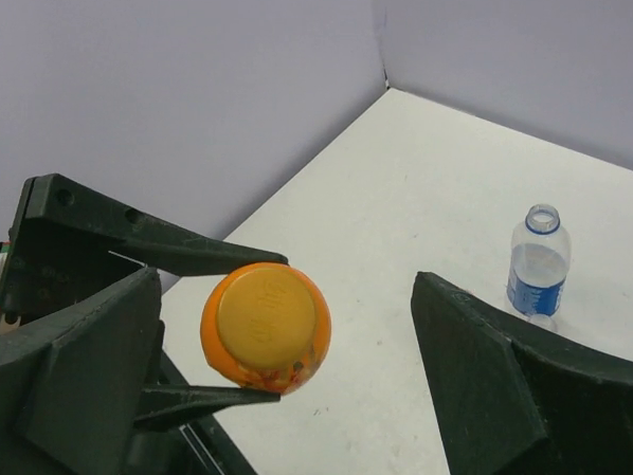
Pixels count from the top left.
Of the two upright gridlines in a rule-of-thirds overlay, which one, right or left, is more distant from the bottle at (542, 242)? left
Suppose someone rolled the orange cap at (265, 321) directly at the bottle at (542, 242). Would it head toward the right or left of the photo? right
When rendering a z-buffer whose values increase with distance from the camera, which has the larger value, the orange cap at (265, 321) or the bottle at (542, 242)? the bottle
